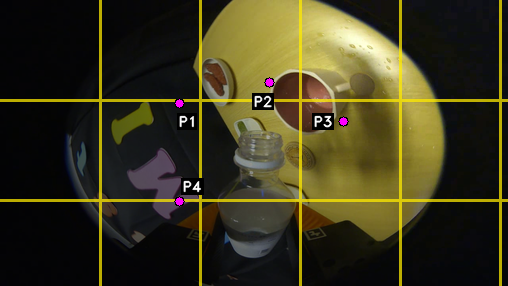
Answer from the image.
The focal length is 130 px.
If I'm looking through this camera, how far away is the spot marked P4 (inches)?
about 20.4 inches

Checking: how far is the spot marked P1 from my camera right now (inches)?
about 22.7 inches

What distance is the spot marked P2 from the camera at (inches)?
about 10.4 inches

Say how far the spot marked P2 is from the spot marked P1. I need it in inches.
about 22.3 inches

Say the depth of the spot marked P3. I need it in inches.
about 7.6 inches

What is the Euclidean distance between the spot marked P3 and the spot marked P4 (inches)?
about 28.9 inches

